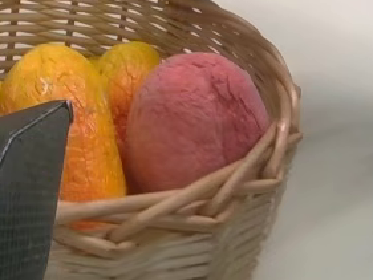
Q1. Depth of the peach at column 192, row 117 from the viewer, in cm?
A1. Maybe 20.1cm.

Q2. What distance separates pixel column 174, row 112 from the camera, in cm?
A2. Roughly 20.3cm from the viewpoint.

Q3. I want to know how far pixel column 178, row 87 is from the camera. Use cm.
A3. Its depth is about 20.6cm.

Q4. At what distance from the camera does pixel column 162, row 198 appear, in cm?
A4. I'd say 16.1cm.

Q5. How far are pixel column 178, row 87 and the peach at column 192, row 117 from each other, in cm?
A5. Roughly 1.4cm in a straight line.

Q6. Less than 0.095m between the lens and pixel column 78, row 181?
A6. No.

